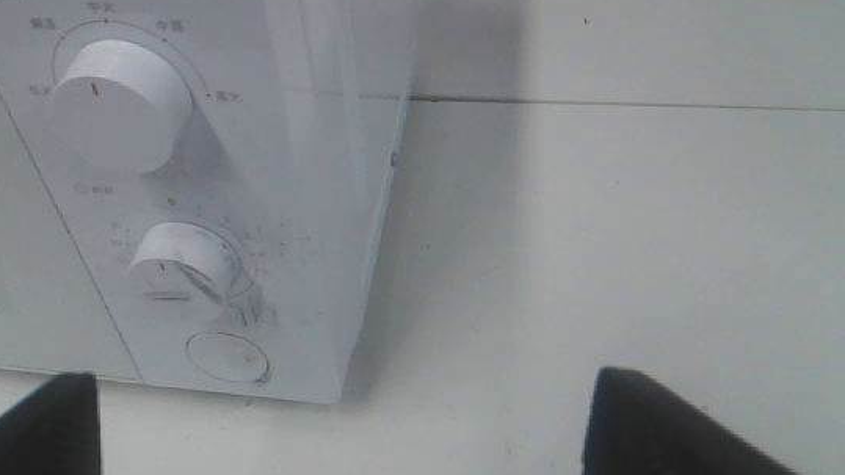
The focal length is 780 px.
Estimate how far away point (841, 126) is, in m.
0.47
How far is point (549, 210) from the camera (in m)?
0.44
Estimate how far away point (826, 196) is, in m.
0.43
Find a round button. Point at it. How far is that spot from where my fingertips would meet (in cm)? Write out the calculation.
Where the fingertips would meet: pixel (345, 427), depth ≈ 12.0 cm
Round button: pixel (121, 104), depth ≈ 21.8 cm
Forward = object depth − fingertip depth = 21.8 − 12.0 = 9.8 cm
Right of the fingertips ≈ -6.2 cm
Down from the fingertips ≈ -6.4 cm
Distance = √(forward² + right² + down²) = √(9.8² + (-6.2)² + (-6.4)²) = 13.2 cm
